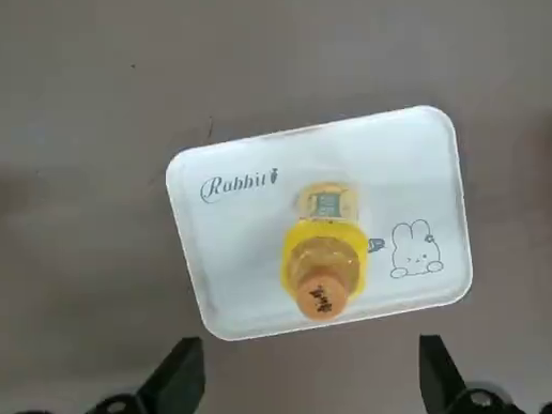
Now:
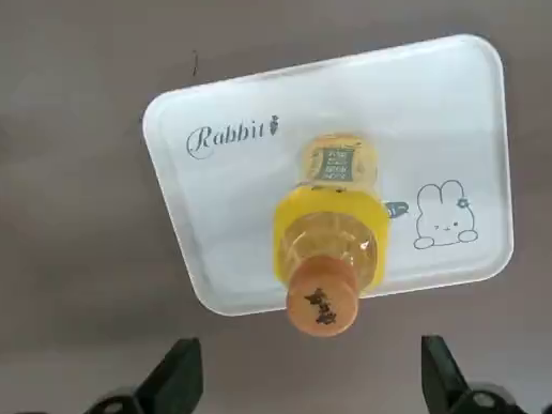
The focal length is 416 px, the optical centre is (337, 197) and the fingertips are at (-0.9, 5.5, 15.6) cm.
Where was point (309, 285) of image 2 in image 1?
[312, 283]
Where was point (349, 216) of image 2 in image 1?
[339, 240]
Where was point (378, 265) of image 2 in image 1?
[360, 281]
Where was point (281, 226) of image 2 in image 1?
[288, 247]
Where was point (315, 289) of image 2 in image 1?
[317, 286]
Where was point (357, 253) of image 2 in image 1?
[346, 266]
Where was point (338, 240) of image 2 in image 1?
[331, 256]
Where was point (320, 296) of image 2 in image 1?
[320, 292]
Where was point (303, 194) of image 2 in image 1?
[303, 224]
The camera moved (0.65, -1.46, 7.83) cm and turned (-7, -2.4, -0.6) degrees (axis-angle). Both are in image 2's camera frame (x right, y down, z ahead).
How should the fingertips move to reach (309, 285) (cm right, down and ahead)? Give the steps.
In image 1: (312, 283)
Lens distortion: small
With the camera's turn undone = (312, 283) rotated by (7, 2.4, 0.6) degrees = (329, 231)
Shift in y = 231 - 285 = -54 px
Pixels from centre = 231 - 197 = 34 px
Depth = (focal length * move down - pixels from centre * move ahead) / shift = (416 * (-1.46) - 34 * 7.83) / (-54) = (-607.36 - 266.22) / (-54) = -873.58 / (-54) = 16.2 cm
Right of the camera = (x - centre x) * depth / focal length = (309 - 337) * 16.2 / 416 = -1.1 cm
Down from the camera = (y - centre y) * depth / focal length = (285 - 197) * 16.2 / 416 = 3.4 cm
Offset = (right, down, depth) - fingertips = (-1.1, 3.4, 16.2) - (-0.9, 5.5, 15.6) = (-0.2, -2.1, 0.6) cm
Between the fingers? no
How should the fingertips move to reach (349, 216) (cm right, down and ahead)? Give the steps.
In image 1: (339, 240)
Lens distortion: small
With the camera's turn undone = (339, 240) rotated by (7, 2.4, 0.6) degrees = (356, 189)
Shift in y = 189 - 216 = -27 px
Pixels from centre = 189 - 197 = -8 px
Depth = (focal length * move down - pixels from centre * move ahead) / shift = (416 * (-1.46) - (-8) * 7.83) / (-27) = (-607.36 - (-62.64)) / (-27) = -544.72 / (-27) = 20.2 cm
Right of the camera = (x - centre x) * depth / focal length = (349 - 337) * 20.2 / 416 = 0.6 cm
Down from the camera = (y - centre y) * depth / focal length = (216 - 197) * 20.2 / 416 = 0.9 cm
Offset = (right, down, depth) - fingertips = (0.6, 0.9, 20.2) - (-0.9, 5.5, 15.6) = (1.5, -4.6, 4.6) cm
Between the fingers? no
